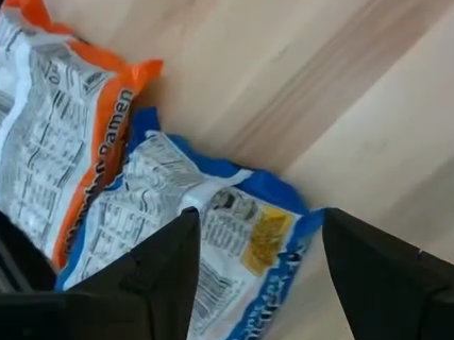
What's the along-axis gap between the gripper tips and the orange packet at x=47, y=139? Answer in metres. About 0.062 metres, forward only.
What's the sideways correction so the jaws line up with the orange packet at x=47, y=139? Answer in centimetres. Maybe 9.9 centimetres left.
